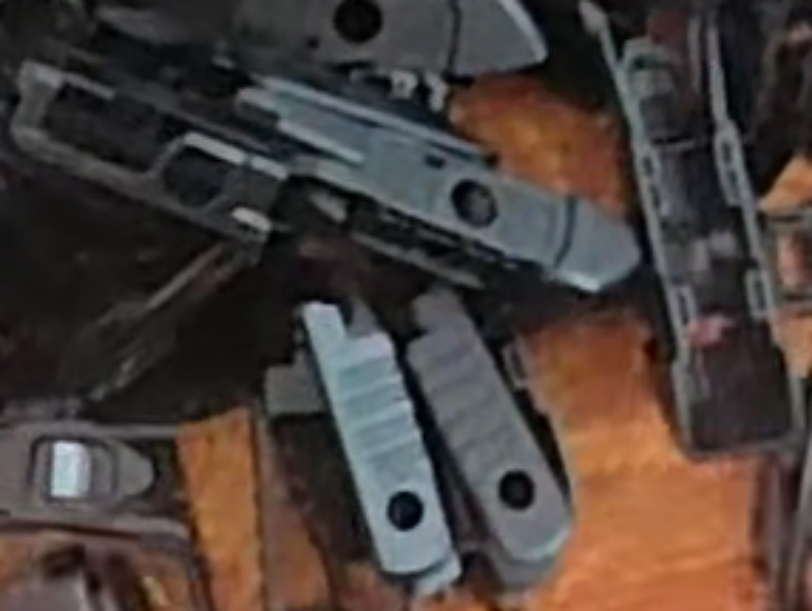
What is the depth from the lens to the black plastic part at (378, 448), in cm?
27.8
